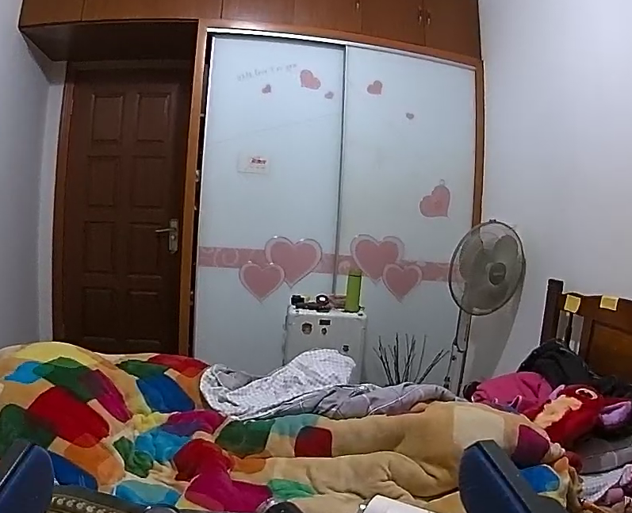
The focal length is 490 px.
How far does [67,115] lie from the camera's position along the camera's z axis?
2.65 m

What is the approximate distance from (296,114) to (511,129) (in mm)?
1066

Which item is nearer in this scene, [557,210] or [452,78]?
[557,210]

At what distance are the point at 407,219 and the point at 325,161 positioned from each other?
50.7cm

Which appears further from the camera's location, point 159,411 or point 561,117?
point 561,117

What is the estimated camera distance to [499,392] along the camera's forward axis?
1.52 metres

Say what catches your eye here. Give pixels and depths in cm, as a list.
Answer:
- colourful quilt (175, 430): 100.2 cm

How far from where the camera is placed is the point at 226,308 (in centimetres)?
233.0

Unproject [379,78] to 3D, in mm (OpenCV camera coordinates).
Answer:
(341, -917, 2396)

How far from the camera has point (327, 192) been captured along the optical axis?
238.6cm

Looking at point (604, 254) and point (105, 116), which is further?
point (105, 116)

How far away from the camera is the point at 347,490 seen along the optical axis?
83.7cm

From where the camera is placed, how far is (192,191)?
223.9 centimetres

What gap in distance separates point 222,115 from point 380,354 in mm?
1423

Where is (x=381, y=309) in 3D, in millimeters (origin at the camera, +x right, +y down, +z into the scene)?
(330, 263, 2444)

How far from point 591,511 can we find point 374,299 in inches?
63.36

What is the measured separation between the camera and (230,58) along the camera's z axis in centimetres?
227.1

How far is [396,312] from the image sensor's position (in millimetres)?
2457
